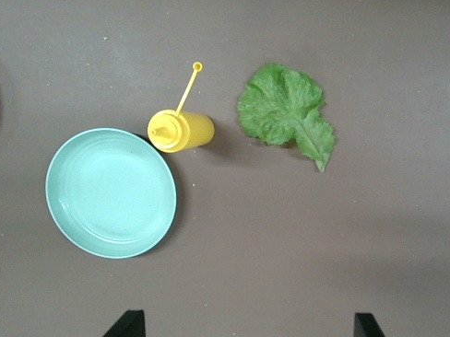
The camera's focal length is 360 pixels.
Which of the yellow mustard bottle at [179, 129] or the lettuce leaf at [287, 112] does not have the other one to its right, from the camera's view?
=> the lettuce leaf
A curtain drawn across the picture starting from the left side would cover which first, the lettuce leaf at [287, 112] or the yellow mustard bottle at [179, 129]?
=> the yellow mustard bottle
